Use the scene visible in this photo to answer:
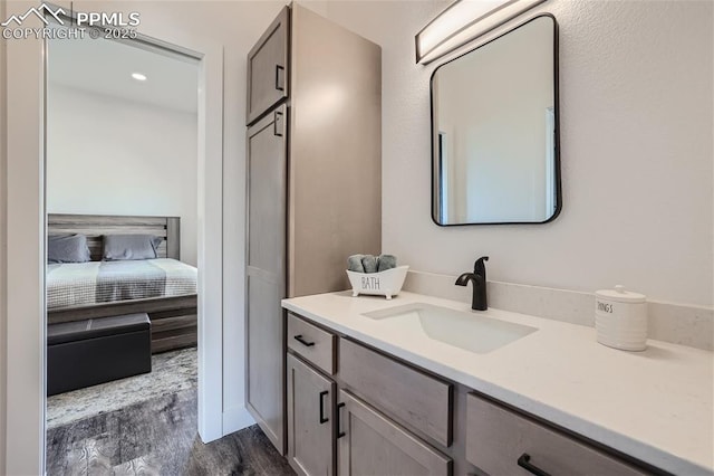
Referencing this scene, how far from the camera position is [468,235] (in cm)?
131

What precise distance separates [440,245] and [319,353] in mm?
706

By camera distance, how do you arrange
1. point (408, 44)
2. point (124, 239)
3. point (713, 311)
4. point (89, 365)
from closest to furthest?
point (713, 311), point (408, 44), point (89, 365), point (124, 239)

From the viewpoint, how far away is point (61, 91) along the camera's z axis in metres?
3.82

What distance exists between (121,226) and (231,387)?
3578mm

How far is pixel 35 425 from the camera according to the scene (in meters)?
1.31

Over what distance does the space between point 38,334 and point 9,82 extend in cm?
104

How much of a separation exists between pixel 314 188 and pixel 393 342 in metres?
0.82

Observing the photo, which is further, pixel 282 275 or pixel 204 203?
pixel 204 203

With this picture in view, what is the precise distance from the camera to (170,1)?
1591 millimetres

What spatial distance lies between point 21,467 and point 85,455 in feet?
1.07

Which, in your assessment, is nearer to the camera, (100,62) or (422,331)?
(422,331)

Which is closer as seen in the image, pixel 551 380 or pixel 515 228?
pixel 551 380

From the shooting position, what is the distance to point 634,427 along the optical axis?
460 millimetres

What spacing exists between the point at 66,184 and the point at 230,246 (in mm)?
3669

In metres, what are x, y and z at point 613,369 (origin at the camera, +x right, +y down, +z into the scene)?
(0.54, 0.28, 0.66)

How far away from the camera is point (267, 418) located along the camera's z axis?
1.50 m

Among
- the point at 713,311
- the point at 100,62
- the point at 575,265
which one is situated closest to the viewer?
the point at 713,311

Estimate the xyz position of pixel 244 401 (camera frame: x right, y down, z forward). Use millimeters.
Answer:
(-650, 948, 1797)

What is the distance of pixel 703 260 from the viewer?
0.78 metres

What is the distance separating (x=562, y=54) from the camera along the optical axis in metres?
1.02

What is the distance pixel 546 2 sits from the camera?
1052 mm

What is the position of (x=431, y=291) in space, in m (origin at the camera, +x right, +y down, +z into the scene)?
(0.34, 0.24, 1.41)
